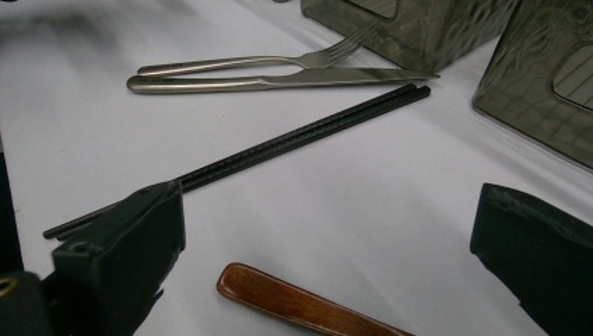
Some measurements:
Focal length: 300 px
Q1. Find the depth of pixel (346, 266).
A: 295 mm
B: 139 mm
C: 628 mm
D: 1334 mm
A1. B

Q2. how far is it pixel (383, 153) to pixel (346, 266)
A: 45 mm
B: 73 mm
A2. B

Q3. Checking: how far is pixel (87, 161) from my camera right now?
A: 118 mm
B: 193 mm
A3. B

